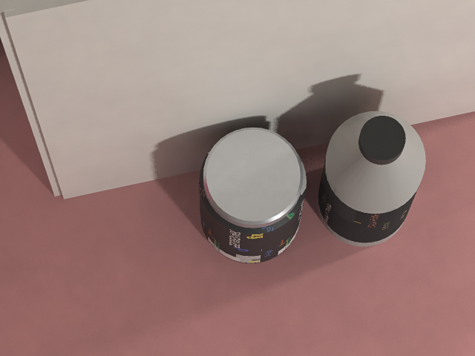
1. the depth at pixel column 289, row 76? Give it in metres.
1.39 m, roughly.
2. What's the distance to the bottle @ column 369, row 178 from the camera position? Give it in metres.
Looks like 1.42 m.
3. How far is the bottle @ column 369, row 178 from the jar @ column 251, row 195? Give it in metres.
approx 0.08 m
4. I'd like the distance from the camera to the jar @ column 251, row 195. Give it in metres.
I'd say 1.45 m.
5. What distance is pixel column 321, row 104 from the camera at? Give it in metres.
I'd estimate 1.48 m.
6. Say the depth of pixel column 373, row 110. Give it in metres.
Pixel column 373, row 110 sits about 1.53 m away.
